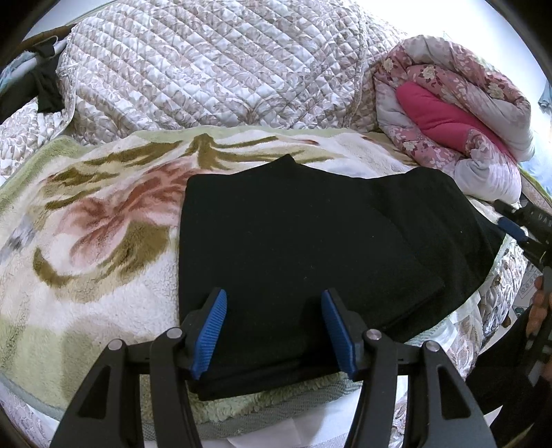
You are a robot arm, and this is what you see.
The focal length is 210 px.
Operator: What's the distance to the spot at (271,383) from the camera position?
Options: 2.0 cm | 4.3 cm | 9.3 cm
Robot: 9.3 cm
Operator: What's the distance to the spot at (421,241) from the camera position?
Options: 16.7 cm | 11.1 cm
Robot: 16.7 cm
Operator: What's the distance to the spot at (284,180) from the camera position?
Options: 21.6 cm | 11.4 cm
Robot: 21.6 cm
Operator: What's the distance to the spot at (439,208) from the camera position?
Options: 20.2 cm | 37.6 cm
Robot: 20.2 cm
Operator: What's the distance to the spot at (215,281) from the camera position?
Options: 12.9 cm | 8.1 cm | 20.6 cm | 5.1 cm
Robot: 12.9 cm
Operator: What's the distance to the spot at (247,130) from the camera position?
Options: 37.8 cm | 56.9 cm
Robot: 37.8 cm
